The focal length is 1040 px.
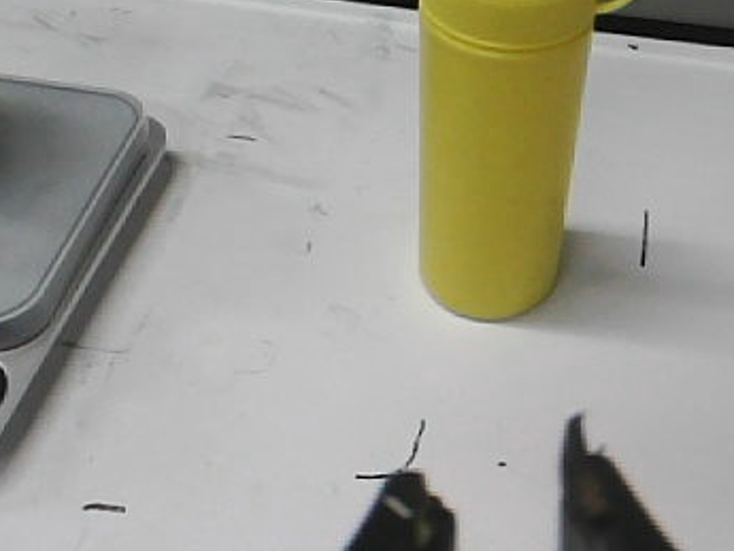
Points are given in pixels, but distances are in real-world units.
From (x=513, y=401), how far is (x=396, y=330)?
0.201 ft

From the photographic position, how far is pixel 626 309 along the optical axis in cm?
45.8

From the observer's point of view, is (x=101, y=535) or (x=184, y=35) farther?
(x=184, y=35)

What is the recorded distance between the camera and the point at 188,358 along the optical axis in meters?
0.45

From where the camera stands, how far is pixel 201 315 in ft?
1.52

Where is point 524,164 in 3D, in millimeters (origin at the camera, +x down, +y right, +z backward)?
(-42, 59, -391)

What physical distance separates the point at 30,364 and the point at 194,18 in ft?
0.87

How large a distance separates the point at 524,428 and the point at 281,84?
0.25m

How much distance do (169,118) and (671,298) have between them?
272 millimetres

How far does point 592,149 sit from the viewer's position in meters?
0.53

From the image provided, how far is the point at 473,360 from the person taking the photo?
44.1 centimetres

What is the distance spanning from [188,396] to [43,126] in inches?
5.86

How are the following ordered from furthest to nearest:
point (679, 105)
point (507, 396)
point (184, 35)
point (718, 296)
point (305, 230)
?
1. point (184, 35)
2. point (679, 105)
3. point (305, 230)
4. point (718, 296)
5. point (507, 396)

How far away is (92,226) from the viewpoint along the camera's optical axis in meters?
0.46

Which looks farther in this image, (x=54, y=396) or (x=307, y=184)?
(x=307, y=184)

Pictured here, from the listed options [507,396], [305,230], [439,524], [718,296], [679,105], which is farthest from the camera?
[679,105]

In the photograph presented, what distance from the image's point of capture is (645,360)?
439mm

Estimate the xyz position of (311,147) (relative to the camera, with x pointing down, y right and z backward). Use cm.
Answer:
(-6.5, -2.8, -53.8)

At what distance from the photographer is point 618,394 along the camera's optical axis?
42.6 centimetres

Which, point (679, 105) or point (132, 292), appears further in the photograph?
point (679, 105)

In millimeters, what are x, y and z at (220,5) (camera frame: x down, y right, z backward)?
(-158, -85, -623)

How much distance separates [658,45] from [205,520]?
37.2 cm

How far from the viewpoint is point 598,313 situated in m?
0.46
